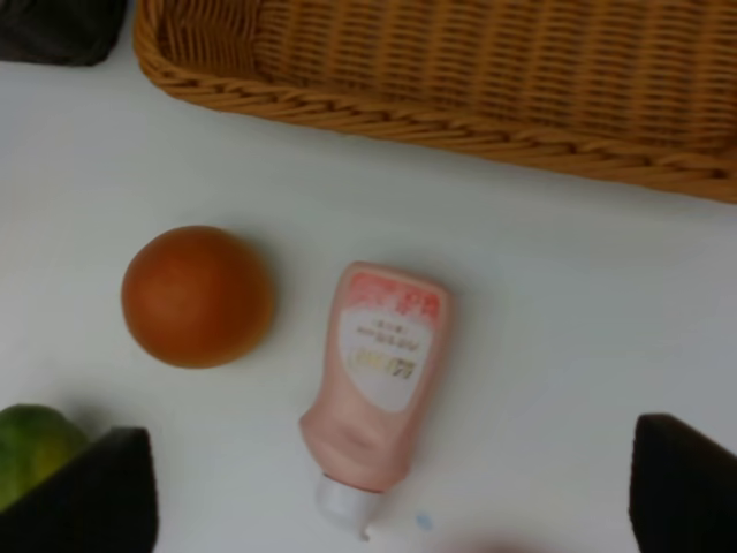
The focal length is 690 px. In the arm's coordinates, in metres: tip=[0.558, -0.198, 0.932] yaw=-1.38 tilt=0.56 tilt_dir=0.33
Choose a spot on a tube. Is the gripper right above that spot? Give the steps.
Tube: pixel (381, 368)
Spot straight below the gripper: (414, 420)
Gap right in the image ≈ -0.014 m
Gap up in the image ≈ 0.023 m
Image right, in the arm's axes = (cos(yaw), sin(yaw)) = (cos(-1.38), sin(-1.38)) = (0.190, -0.982)
Image up, in the arm's axes = (-sin(yaw), cos(yaw)) = (0.982, 0.190)
Move = gap right × image right + gap up × image up = -0.014 × (0.190, -0.982) + 0.023 × (0.982, 0.190) = (0.020, 0.018) m
Goal = tip + move = (0.558, -0.198) + (0.020, 0.018) = (0.578, -0.180) m
Distance to move = √(0.020² + 0.018²) = 0.027 m
Lined up (within 0.02 m)? 0.027 ≥ 0.02, so no
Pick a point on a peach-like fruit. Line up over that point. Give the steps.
Peach-like fruit: pixel (198, 295)
Spot straight below the gripper: (414, 420)
Gap right in the image ≈ -0.094 m
Gap up in the image ≈ 0.055 m
Image right, in the arm's axes = (cos(yaw), sin(yaw)) = (cos(-1.38), sin(-1.38)) = (0.190, -0.982)
Image up, in the arm's axes = (-sin(yaw), cos(yaw)) = (0.982, 0.190)
Move = gap right × image right + gap up × image up = -0.094 × (0.190, -0.982) + 0.055 × (0.982, 0.190) = (0.036, 0.103) m
Goal = tip + move = (0.558, -0.198) + (0.036, 0.103) = (0.594, -0.095) m
Distance to move = √(0.036² + 0.103²) = 0.109 m
Lined up to begin with (within 0.02 m)? 0.109 ≥ 0.02, so no
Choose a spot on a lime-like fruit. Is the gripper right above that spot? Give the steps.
Lime-like fruit: pixel (29, 449)
Spot straight below the gripper: (414, 420)
Gap right in the image ≈ -0.166 m
Gap up in the image ≈ -0.012 m
Image right, in the arm's axes = (cos(yaw), sin(yaw)) = (cos(-1.38), sin(-1.38)) = (0.190, -0.982)
Image up, in the arm's axes = (-sin(yaw), cos(yaw)) = (0.982, 0.190)
Move = gap right × image right + gap up × image up = -0.166 × (0.190, -0.982) + (-0.012) × (0.982, 0.190) = (-0.043, 0.161) m
Goal = tip + move = (0.558, -0.198) + (-0.043, 0.161) = (0.515, -0.037) m
Distance to move = √((-0.043)² + 0.161²) = 0.167 m
Lined up (within 0.02 m)? 0.167 ≥ 0.02, so no
